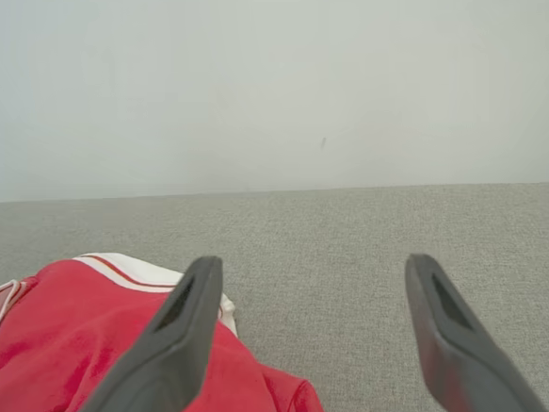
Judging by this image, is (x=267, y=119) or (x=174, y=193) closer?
(x=267, y=119)

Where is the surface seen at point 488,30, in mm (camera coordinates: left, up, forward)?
(-232, 191, 494)

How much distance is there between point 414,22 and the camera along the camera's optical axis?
1.677 feet

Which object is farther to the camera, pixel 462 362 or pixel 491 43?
pixel 491 43

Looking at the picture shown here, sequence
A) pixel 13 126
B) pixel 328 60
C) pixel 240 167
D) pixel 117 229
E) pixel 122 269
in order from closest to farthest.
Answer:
1. pixel 122 269
2. pixel 117 229
3. pixel 328 60
4. pixel 240 167
5. pixel 13 126

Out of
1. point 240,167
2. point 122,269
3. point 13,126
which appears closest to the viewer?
point 122,269

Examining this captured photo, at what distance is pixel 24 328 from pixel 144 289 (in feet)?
0.200

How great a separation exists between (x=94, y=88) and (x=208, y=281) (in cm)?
60.9

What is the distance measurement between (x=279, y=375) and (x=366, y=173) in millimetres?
419

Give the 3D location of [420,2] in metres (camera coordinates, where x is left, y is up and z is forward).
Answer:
(-0.158, 0.219, 0.502)

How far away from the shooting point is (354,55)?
1.776 feet

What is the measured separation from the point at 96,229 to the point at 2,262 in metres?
0.078

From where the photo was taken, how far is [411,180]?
0.582 m

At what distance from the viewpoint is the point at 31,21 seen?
2.059ft

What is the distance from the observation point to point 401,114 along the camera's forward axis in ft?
1.817

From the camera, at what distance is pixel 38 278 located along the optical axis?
0.949 ft

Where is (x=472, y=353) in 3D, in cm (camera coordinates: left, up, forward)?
(-3.5, -2.6, 7.5)

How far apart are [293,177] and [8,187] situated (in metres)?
0.444

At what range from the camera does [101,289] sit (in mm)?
266

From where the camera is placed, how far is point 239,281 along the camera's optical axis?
1.053ft

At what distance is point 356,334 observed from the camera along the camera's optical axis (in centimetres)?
25.5

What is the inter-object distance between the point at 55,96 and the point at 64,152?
0.253ft

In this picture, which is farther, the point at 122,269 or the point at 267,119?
the point at 267,119
